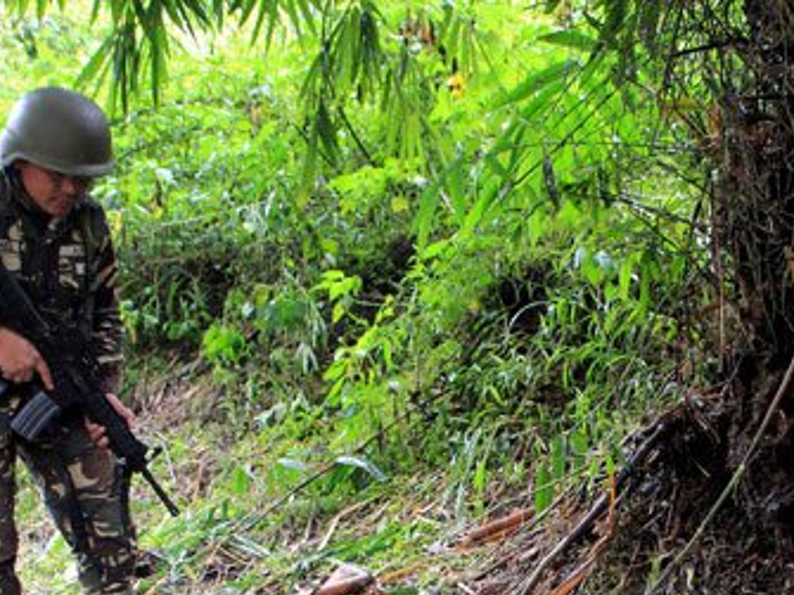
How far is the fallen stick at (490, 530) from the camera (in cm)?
415.6
